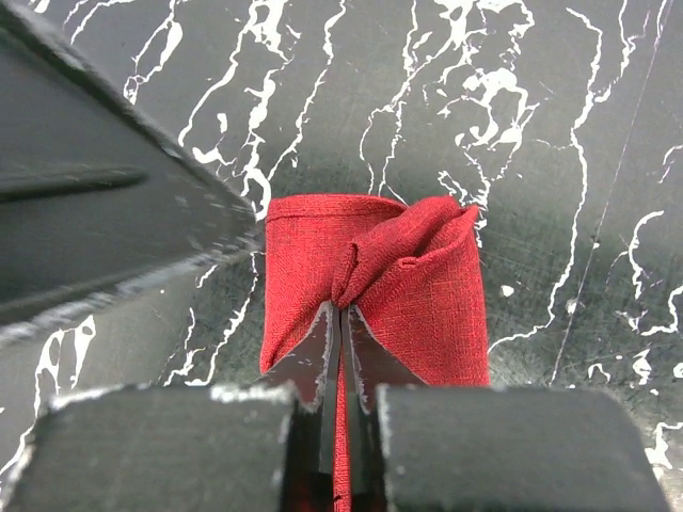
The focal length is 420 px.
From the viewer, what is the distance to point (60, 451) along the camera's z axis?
0.031 metres

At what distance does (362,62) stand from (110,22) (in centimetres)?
15.7

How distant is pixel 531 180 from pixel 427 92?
0.221 feet

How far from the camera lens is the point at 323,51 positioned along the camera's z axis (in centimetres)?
22.2

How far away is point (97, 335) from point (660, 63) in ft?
0.988

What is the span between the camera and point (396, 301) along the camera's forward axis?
0.565 feet

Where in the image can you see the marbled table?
(556,128)

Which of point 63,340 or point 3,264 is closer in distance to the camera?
point 3,264

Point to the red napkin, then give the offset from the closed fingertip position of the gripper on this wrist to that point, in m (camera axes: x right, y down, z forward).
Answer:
(415, 266), offset (0.029, -0.017, 0.015)

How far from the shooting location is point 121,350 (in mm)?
203

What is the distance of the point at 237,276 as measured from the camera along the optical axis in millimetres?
202

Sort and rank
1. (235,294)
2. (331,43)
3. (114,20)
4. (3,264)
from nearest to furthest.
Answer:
1. (3,264)
2. (235,294)
3. (331,43)
4. (114,20)

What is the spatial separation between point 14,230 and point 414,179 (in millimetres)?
160

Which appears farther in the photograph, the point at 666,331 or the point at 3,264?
the point at 666,331

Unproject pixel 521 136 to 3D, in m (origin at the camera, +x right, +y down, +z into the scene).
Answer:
(0.083, -0.059, 0.197)

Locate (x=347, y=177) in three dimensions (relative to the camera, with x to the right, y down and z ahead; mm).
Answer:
(1, -41, 205)

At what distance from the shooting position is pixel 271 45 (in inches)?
8.95

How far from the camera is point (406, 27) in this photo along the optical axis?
0.218 metres

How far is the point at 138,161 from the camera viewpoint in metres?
0.088
